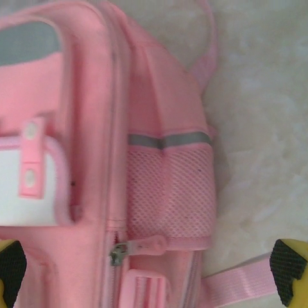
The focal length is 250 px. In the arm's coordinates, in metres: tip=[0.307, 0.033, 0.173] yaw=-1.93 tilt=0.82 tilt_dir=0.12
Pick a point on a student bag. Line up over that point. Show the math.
Student bag: at (57, 96)
Where the gripper would land: (215, 235)
Gap right in the image ≈ -0.088 m
Gap up in the image ≈ 0.100 m
Image right, in the arm's axes = (cos(yaw), sin(yaw)) = (cos(-1.93), sin(-1.93)) = (-0.352, -0.936)
Image up, in the arm's axes = (-sin(yaw), cos(yaw)) = (0.936, -0.352)
Move = gap right × image right + gap up × image up = -0.088 × (-0.352, -0.936) + 0.100 × (0.936, -0.352) = (0.125, 0.047) m
New position = tip + move = (0.307, 0.033) + (0.125, 0.047) = (0.432, 0.080) m
Distance to move = √(0.125² + 0.047²) = 0.134 m
Lined up already (within 0.02 m)? 0.134 ≥ 0.02, so no
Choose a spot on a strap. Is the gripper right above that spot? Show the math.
Strap: at (243, 285)
Where the gripper would land: (215, 235)
Gap right in the image ≈ 0.012 m
Gap up in the image ≈ -0.044 m
Image right, in the arm's axes = (cos(yaw), sin(yaw)) = (cos(-1.93), sin(-1.93)) = (-0.352, -0.936)
Image up, in the arm's axes = (-sin(yaw), cos(yaw)) = (0.936, -0.352)
Move = gap right × image right + gap up × image up = 0.012 × (-0.352, -0.936) + (-0.044) × (0.936, -0.352) = (-0.045, 0.004) m
New position = tip + move = (0.307, 0.033) + (-0.045, 0.004) = (0.262, 0.037) m
Distance to move = √((-0.045)² + 0.004²) = 0.045 m
Lined up (within 0.02 m)? 0.045 ≥ 0.02, so no
